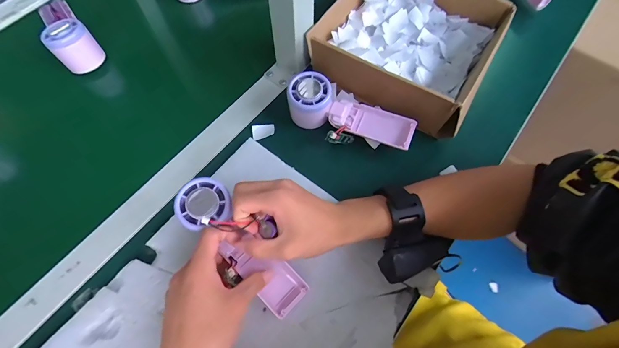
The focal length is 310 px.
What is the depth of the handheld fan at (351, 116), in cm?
39.5
